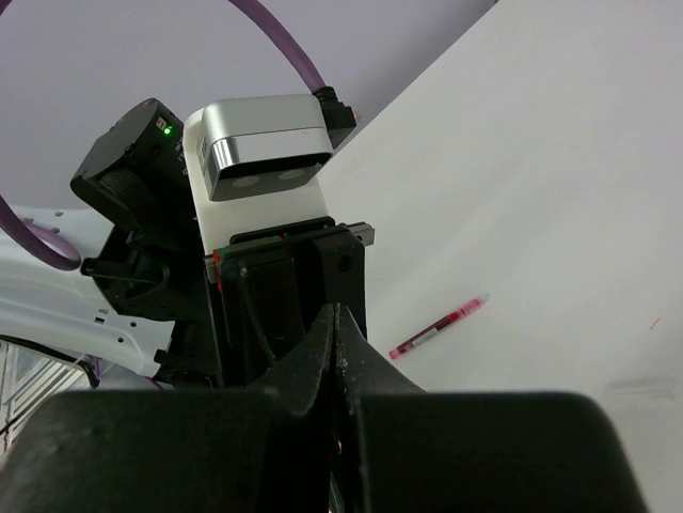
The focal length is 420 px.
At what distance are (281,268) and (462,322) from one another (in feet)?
1.051

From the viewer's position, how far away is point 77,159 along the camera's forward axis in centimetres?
59.8

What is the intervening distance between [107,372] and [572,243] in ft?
2.384

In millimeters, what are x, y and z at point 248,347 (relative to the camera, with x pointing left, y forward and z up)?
(39, 178, -38)

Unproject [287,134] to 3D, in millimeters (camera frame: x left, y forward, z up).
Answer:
(18, 141, 42)

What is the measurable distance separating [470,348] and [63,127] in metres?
0.598

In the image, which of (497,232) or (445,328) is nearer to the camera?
(445,328)

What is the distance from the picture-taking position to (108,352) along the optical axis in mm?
395

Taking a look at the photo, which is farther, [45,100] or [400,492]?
[45,100]

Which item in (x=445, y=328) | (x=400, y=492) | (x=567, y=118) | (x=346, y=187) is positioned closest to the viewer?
(x=400, y=492)

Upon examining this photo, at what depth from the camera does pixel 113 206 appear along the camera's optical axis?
0.731 ft

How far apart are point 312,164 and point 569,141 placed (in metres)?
0.459

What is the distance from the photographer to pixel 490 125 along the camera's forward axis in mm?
577

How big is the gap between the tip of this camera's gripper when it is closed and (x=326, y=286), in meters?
0.029

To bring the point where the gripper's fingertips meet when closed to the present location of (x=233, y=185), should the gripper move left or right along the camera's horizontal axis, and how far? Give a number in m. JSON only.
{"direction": "left", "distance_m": 0.037}

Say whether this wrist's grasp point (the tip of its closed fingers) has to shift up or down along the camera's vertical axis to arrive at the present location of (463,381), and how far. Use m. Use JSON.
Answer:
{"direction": "down", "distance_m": 0.099}

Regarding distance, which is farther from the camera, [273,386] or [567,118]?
[567,118]

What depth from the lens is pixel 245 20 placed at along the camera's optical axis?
0.606 m

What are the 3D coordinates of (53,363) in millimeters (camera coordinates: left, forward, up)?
(565, 816, -210)

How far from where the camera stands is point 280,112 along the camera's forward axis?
14.1cm

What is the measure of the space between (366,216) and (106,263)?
387mm

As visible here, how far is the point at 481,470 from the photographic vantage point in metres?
0.031

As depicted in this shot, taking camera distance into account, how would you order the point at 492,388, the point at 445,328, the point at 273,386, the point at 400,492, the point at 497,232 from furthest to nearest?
the point at 497,232 → the point at 445,328 → the point at 492,388 → the point at 273,386 → the point at 400,492

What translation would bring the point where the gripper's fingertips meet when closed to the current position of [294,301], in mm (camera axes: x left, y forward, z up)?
(17, 22, 3)

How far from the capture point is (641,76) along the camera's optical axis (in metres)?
0.496

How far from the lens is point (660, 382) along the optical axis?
1.074ft

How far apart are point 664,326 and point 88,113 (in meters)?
0.710
